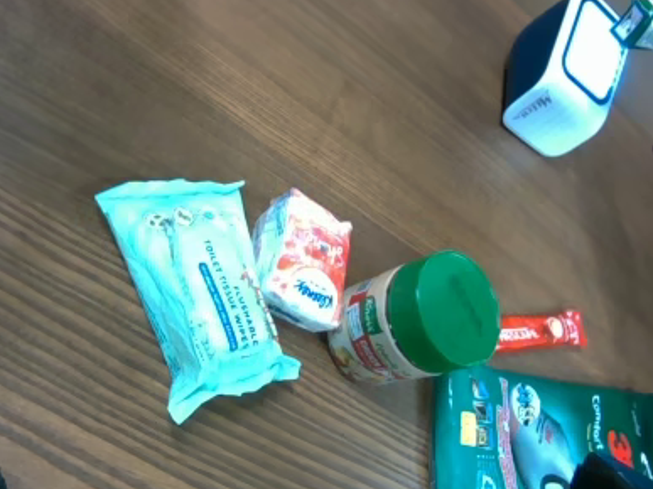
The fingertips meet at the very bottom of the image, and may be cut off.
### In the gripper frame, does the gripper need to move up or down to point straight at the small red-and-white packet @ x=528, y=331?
down

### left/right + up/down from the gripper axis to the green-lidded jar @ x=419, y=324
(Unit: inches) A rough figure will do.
right by 3 inches and down by 3 inches

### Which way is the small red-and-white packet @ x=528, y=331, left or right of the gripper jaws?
right

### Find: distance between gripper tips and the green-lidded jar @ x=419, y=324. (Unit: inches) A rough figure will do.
about 8 inches

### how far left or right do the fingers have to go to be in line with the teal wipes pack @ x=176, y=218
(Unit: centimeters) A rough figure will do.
left by 6 centimeters

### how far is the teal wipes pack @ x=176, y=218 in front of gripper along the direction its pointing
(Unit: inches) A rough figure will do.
about 8 inches

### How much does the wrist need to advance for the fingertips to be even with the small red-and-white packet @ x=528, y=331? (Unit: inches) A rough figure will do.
about 12 inches

